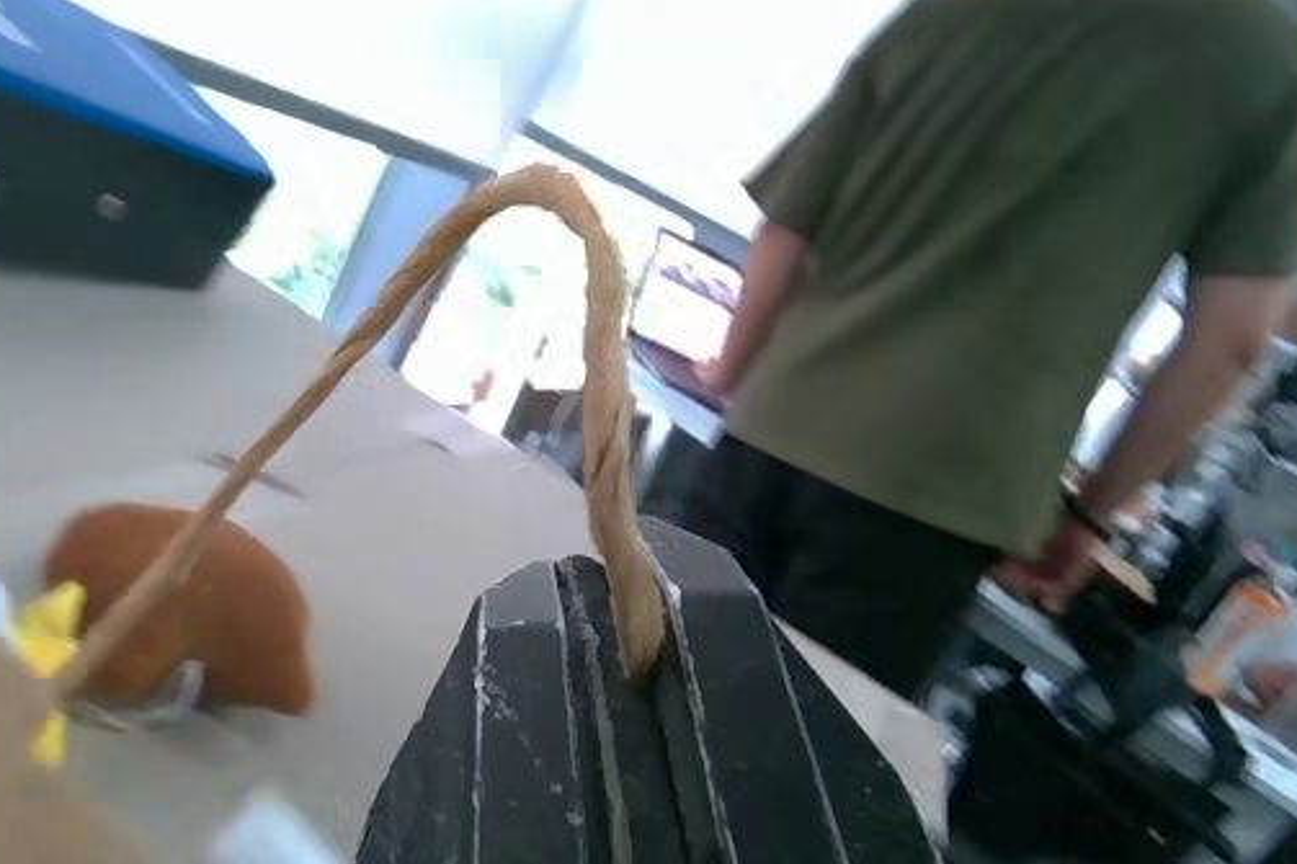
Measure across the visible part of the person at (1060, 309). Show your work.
True span ~ 53.7 cm
Edges: (812, 115), (1204, 421)
Apparent span = sqrt((1204 - 812)**2 + (421 - 115)**2) = 497 px
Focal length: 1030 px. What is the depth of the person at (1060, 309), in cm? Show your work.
Distance = focal length * true span / apparent span = 1030 * 53.7 / 497 = 111.3 cm
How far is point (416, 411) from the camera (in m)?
0.770
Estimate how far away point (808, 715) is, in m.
0.066
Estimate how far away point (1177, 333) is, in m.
1.056
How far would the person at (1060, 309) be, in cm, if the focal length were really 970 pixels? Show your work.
Distance = focal length * true span / apparent span = 970 * 53.7 / 497 = 104.8 cm
